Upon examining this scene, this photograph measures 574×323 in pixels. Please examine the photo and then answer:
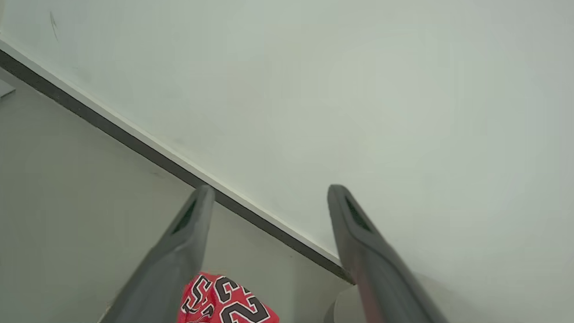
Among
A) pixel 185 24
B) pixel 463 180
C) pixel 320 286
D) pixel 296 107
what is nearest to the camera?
pixel 185 24

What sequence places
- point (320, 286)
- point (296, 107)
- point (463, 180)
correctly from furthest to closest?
1. point (320, 286)
2. point (463, 180)
3. point (296, 107)

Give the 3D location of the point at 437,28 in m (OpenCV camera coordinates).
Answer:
(0.282, -0.250, 0.557)

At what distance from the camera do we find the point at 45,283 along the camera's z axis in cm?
41.2

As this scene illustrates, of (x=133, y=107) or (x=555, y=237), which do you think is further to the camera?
(x=555, y=237)

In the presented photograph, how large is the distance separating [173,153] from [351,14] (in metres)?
0.51

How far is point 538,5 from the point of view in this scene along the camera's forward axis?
1.738 feet

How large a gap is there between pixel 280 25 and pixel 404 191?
51.6 centimetres

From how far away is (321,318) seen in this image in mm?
793

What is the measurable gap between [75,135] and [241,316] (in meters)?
0.55

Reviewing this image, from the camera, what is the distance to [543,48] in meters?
0.57

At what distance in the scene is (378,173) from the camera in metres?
0.74

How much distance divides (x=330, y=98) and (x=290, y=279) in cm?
51.3

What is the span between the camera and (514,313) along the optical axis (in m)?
1.07

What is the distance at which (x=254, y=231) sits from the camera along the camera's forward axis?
2.731 feet

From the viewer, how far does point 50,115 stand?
606 millimetres

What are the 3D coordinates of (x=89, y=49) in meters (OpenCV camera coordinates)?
(-0.425, -0.243, 0.578)

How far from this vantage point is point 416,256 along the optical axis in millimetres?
911

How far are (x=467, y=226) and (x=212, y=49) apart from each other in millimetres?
828

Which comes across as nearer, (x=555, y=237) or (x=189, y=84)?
(x=189, y=84)

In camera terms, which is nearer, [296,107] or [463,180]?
[296,107]

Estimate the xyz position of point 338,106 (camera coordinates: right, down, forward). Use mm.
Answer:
(112, -122, 644)

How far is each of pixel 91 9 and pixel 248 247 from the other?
2.170ft
